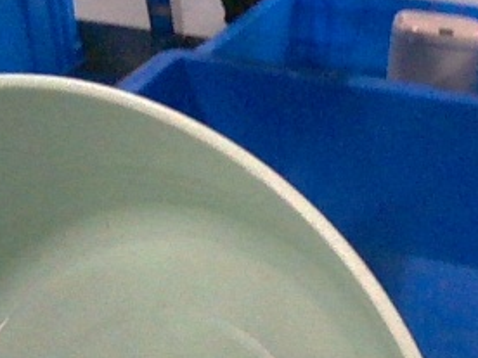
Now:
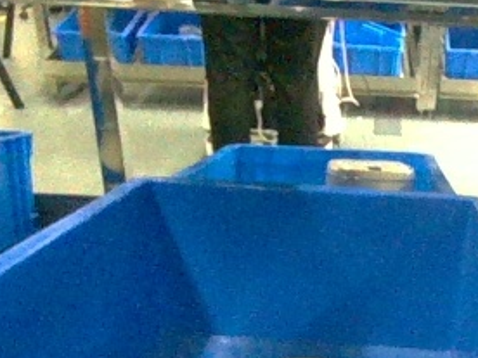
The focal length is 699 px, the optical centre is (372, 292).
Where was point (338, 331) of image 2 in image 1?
[380, 237]
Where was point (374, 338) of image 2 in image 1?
[418, 248]
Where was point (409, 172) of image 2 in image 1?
out of view
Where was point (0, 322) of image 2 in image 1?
out of view
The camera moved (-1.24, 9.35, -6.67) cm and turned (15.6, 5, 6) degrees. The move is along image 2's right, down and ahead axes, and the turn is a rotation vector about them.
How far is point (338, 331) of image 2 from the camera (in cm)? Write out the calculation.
In image 1: (380, 237)
Lens distortion: small
Corrected for the turn = (380, 237) rotated by (-15.6, -5, -6) degrees = (323, 432)
Disparity in y = 432 - 331 = 101 px
Pixels from centre = 432 - 292 = 140 px
Depth = (focal length × move down - pixels from centre × move ahead) / disparity = (699 × 9.35 - 140 × (-6.67)) / 101 = (6535.65 - (-933.8)) / 101 = 7469.45 / 101 = 74.0 cm
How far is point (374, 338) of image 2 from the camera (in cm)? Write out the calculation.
In image 1: (418, 248)
Lens distortion: small
Corrected for the turn = (418, 248) rotated by (-15.6, -5, -6) degrees = (362, 439)
Disparity in y = 439 - 338 = 101 px
Pixels from centre = 439 - 292 = 147 px
Depth = (focal length × move down - pixels from centre × move ahead) / disparity = (699 × 9.35 - 147 × (-6.67)) / 101 = (6535.65 - (-980.49)) / 101 = 7516.14 / 101 = 74.4 cm
